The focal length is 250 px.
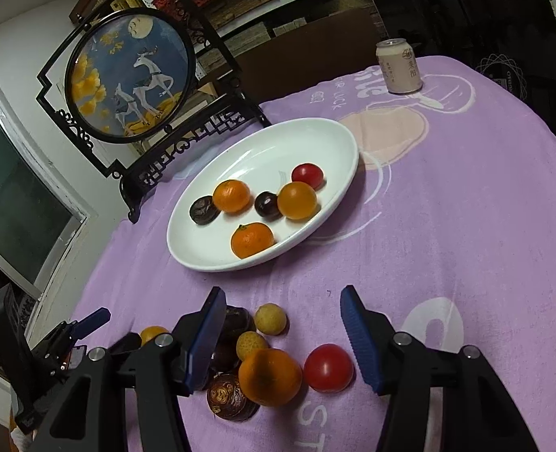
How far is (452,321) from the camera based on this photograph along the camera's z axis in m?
0.118

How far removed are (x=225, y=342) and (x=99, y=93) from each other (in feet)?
1.788

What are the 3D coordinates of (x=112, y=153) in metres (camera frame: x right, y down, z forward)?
(-1.018, -0.447, 1.229)

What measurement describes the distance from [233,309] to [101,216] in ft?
4.585

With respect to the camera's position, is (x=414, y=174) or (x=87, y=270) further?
(x=87, y=270)

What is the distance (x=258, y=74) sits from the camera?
101.8 centimetres

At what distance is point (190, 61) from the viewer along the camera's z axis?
40.0 centimetres

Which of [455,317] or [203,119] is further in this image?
[203,119]

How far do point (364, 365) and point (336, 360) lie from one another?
0.056 meters

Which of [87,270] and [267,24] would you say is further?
[87,270]

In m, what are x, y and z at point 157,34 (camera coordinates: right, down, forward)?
(-0.244, -0.382, 0.341)

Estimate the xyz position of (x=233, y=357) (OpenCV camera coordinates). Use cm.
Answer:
(-3.4, 9.8, 16.6)

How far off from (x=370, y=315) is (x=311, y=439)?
0.103 metres

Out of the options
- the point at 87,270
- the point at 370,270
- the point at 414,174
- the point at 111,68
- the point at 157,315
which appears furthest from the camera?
the point at 87,270

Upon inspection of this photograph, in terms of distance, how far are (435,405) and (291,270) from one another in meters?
0.160

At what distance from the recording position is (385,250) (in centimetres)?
18.1

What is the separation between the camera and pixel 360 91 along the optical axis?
40.5 cm

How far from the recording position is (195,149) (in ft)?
1.787

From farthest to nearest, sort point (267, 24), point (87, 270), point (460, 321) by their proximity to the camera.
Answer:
point (87, 270) → point (267, 24) → point (460, 321)

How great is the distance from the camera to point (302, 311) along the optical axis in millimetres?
184

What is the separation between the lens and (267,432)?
127 mm

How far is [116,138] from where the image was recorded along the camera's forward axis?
44.8 cm

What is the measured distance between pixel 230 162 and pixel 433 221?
1.002 feet
